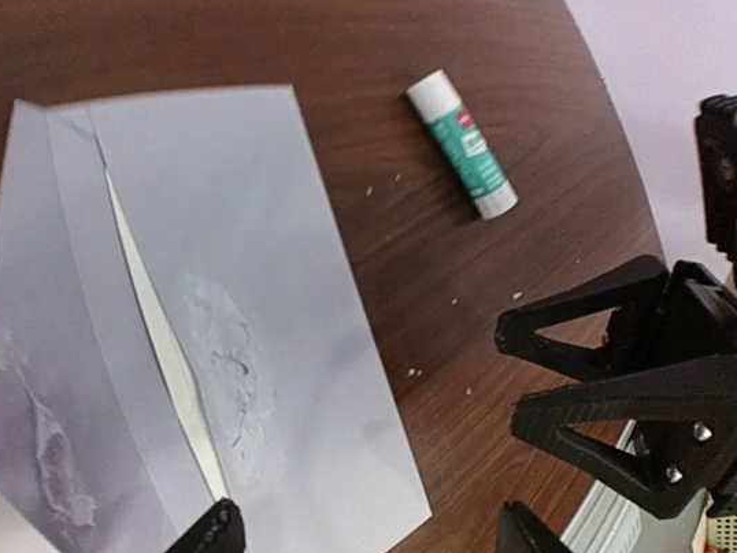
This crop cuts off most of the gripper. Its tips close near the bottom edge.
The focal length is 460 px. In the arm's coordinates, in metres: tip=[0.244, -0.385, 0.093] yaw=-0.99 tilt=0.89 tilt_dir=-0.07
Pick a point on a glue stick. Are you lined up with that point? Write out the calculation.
Glue stick: at (433, 96)
Spot straight below the gripper: (233, 471)
Offset right in the image: about 0.089 m
Offset up in the image: about 0.188 m
Image right, in the arm's axes = (cos(yaw), sin(yaw)) = (cos(-0.99), sin(-0.99)) = (0.549, -0.836)
Image up, in the arm's axes = (-sin(yaw), cos(yaw)) = (0.836, 0.549)
Move = offset right * image right + offset up * image up = 0.089 * (0.549, -0.836) + 0.188 * (0.836, 0.549) = (0.206, 0.029) m
Target = tip + move = (0.244, -0.385) + (0.206, 0.029) = (0.450, -0.356) m
Distance to move = sqrt(0.206^2 + 0.029^2) = 0.208 m
Lined up (within 0.02 m)? 0.208 >= 0.02, so no
